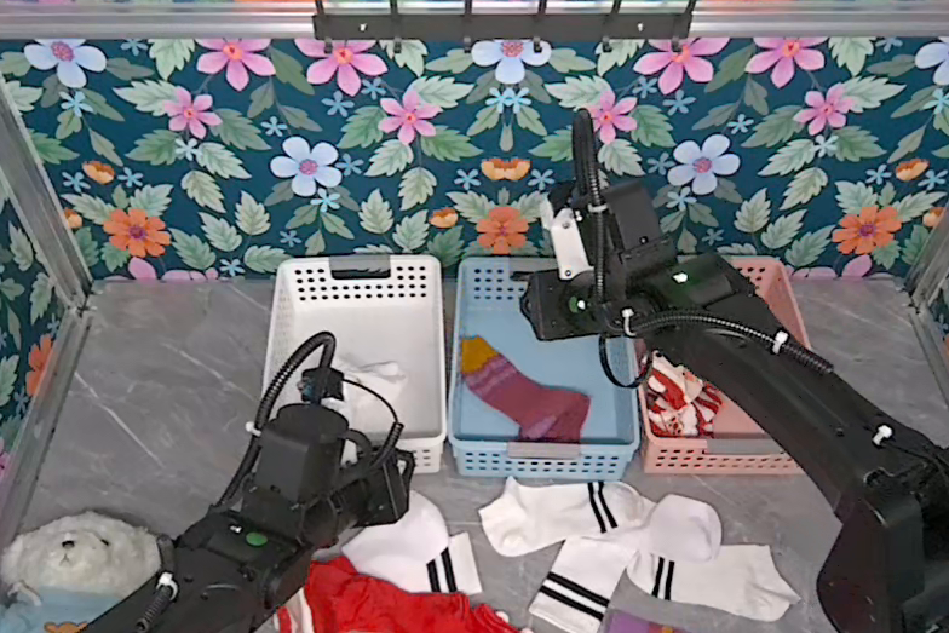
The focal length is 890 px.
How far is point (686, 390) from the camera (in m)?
1.02
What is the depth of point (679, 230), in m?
1.20
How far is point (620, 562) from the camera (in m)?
0.96
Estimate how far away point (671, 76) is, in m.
1.03
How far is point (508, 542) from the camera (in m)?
0.98
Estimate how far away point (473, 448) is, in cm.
97.9
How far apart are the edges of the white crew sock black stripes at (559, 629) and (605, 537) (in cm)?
11.1
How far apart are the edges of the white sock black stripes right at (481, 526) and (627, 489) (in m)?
0.17
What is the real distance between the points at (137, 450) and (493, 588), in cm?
45.6
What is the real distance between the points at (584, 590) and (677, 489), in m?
0.17
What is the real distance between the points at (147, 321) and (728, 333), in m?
0.82
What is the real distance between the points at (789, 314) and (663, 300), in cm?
50.2
